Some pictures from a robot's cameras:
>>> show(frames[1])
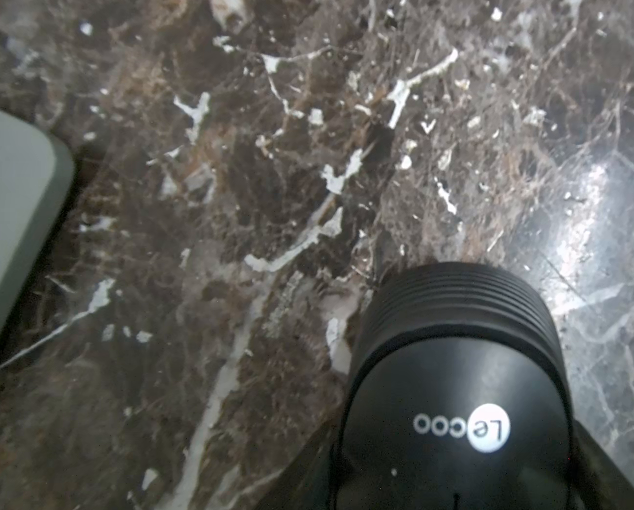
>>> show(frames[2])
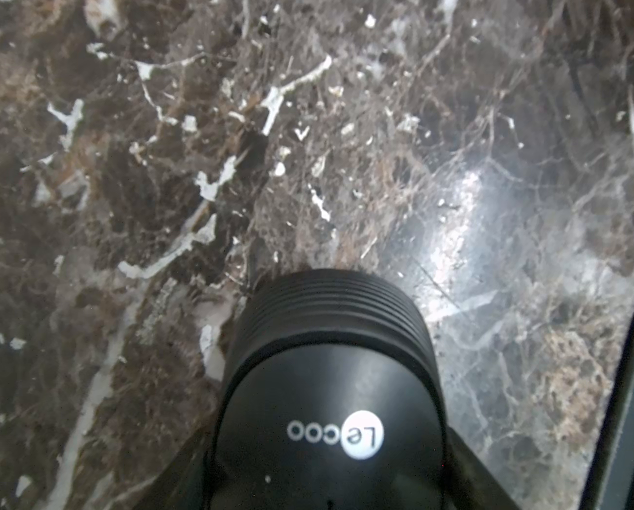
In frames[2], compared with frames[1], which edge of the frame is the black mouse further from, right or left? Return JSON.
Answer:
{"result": "right"}
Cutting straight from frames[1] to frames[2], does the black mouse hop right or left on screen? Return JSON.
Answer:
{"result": "left"}
